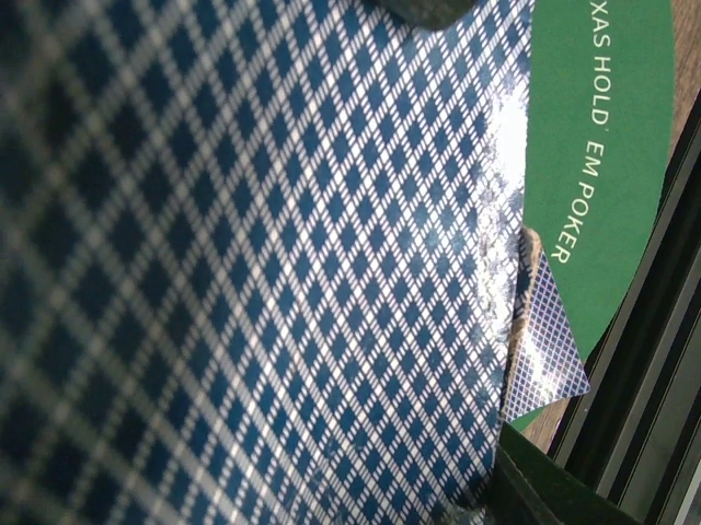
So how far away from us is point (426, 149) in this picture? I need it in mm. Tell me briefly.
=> Somewhere near 53 millimeters.
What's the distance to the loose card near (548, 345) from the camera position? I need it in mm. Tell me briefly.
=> Around 231 millimeters.
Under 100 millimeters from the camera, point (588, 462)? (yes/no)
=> no
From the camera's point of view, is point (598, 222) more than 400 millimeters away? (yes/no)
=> no
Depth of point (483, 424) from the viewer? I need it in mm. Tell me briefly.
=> Estimated at 62 millimeters.
